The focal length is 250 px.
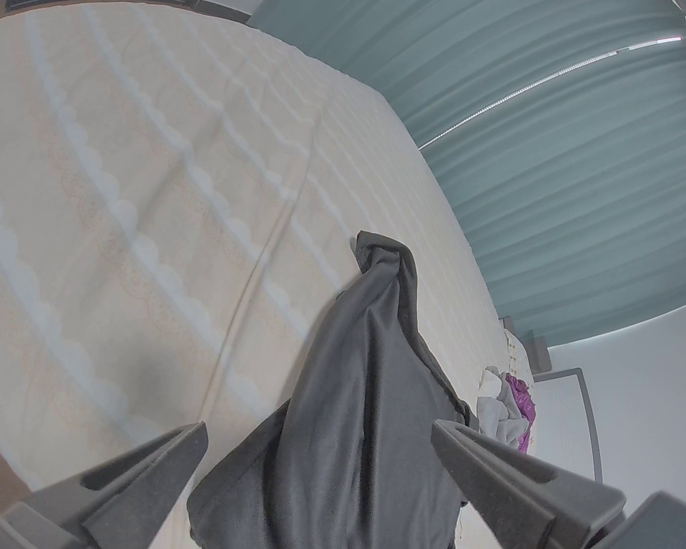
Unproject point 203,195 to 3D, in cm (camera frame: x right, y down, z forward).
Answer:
(-11.1, -6.7, 18.0)

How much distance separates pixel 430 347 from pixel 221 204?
379 mm

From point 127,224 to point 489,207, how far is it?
168.0 cm

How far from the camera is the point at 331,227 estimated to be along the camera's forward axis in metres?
0.297

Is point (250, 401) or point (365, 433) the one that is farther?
point (365, 433)

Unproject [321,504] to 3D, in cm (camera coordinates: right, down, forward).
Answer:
(-1.3, 17.9, 14.3)

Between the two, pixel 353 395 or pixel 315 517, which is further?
pixel 353 395

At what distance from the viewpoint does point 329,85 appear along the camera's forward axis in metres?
0.545

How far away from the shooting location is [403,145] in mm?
890

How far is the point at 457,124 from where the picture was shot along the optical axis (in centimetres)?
126.4

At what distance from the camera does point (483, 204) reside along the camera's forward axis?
1.404 meters

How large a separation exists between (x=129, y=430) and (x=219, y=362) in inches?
2.80

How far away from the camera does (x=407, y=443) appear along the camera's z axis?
264 mm

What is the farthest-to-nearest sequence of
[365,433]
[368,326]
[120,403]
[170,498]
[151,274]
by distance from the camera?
[368,326] → [365,433] → [151,274] → [120,403] → [170,498]

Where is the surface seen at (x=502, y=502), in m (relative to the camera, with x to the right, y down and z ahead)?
(0.045, 0.058, 0.042)

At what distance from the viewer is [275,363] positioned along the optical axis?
0.583 feet

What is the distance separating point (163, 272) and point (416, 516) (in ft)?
1.291

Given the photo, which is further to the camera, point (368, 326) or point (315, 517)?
point (368, 326)

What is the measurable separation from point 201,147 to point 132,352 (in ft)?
0.600

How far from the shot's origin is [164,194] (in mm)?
153

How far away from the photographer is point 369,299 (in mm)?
287

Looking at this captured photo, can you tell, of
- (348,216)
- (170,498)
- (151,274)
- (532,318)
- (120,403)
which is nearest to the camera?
(170,498)

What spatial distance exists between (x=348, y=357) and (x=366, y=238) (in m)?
0.146
